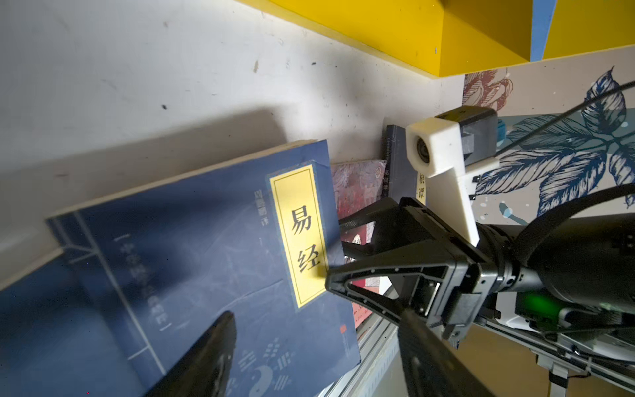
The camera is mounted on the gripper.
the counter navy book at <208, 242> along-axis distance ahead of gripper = 1.2 inches.
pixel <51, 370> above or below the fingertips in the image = Below.
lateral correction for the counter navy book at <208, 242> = Left.
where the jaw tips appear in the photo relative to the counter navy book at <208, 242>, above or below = Below.
